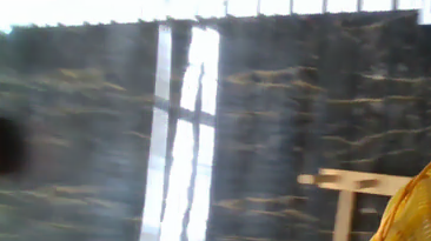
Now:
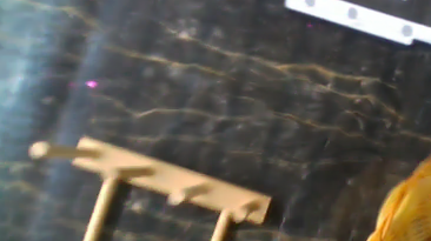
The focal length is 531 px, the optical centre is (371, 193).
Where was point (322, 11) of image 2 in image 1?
out of view
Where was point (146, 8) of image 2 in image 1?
[347, 64]
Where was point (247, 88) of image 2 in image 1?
out of view
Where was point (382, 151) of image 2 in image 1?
out of view
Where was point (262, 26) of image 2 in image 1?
out of view
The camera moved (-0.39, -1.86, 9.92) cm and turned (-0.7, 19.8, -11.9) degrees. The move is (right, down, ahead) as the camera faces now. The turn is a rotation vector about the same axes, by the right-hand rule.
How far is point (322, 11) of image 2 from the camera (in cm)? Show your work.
In image 1: out of view, so can't triangulate
Depth by eye ≈ 45.1 cm
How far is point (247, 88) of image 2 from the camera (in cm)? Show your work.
In image 1: out of view, so can't triangulate
Depth by eye ≈ 45.0 cm
